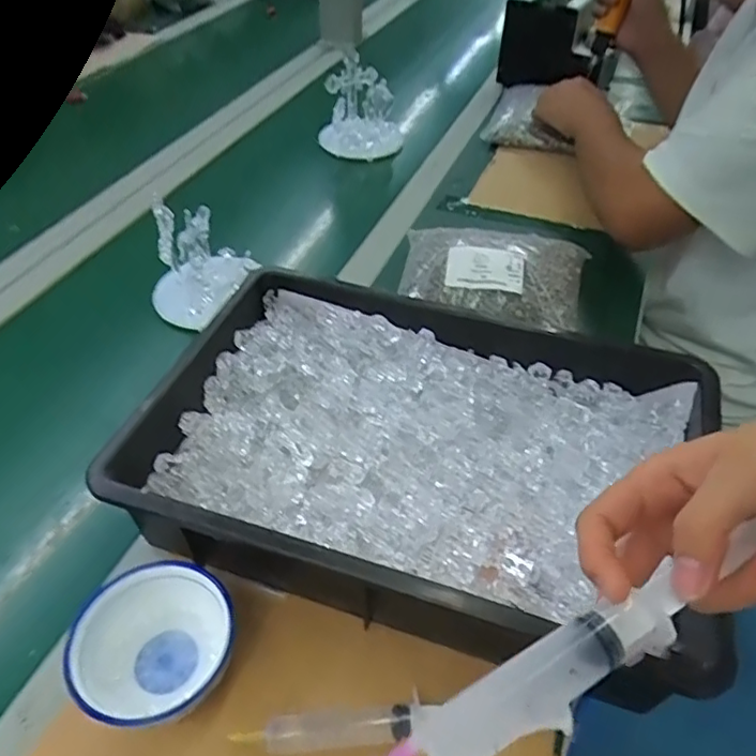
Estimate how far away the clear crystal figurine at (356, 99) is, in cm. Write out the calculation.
Edges: (355, 50), (355, 161)
Real size ≈ 18.5 cm
Apparent size = 161 - 50 = 111 px
Focal length ≈ 620 px
Distance from the camera = focal length × real size / apparent size = 620 × 18.5 / 111 = 103.3 cm
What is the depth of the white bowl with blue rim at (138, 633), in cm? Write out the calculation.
Edges: (65, 644), (232, 643)
Real size ≈ 10.7 cm
Apparent size = √((232 - 65)² + (644 - 643)²) = 167 px
Distance from the camera = focal length × real size / apparent size = 620 × 10.7 / 167 = 39.7 cm
